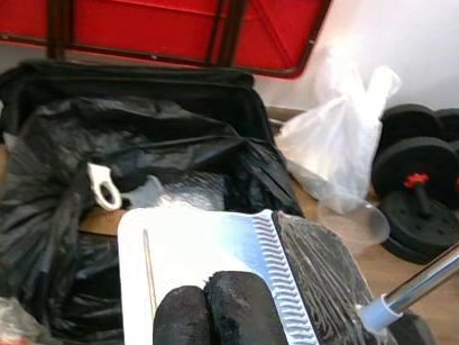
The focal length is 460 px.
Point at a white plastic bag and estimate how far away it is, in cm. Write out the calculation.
Pixel: (341, 139)
Edge pixels: (310, 193), (364, 81)
Apparent size = √((364 - 310)² + (193 - 81)²) = 124 px
True size ≈ 29.4 cm
Distance = focal length · true size / apparent size = 460 · 29.4 / 124 = 109.1 cm
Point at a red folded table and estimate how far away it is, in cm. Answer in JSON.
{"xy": [146, 0], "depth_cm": 101.2}
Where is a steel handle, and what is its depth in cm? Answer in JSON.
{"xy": [455, 260], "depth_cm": 37.7}
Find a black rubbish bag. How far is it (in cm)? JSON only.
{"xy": [56, 180], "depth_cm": 75.1}
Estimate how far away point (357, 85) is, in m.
1.104
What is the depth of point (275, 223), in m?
0.445
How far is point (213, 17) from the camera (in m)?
1.048
